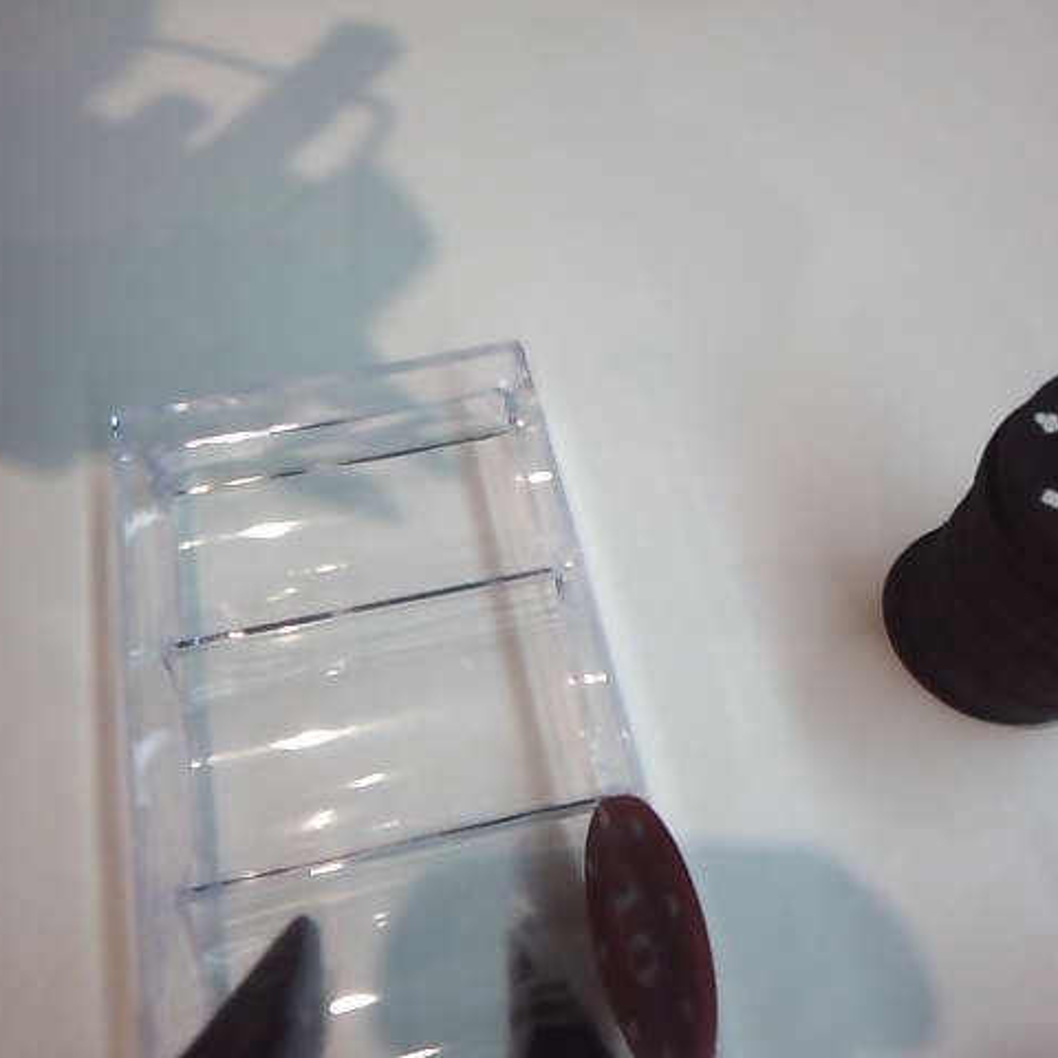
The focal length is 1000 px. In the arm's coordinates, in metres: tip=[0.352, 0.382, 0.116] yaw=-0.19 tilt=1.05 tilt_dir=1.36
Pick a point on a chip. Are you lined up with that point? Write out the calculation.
Chip: pixel (649, 946)
Where the gripper would land if lowered vertically: (440, 977)
Offset right in the image ~ 0.029 m
Offset up in the image ~ 0.003 m
Image right, in the arm's axes = (cos(yaw), sin(yaw)) = (cos(-0.19), sin(-0.19)) = (0.982, -0.189)
Image up, in the arm's axes = (-sin(yaw), cos(yaw)) = (0.189, 0.982)
Move = offset right * image right + offset up * image up = 0.029 * (0.982, -0.189) + 0.003 * (0.189, 0.982) = (0.029, -0.003) m
Goal = tip + move = (0.352, 0.382) + (0.029, -0.003) = (0.381, 0.379) m
Distance to move = sqrt(0.029**2 + (-0.003)**2) = 0.029 m
Lined up (within 0.02 m)? 0.029 >= 0.02, so no
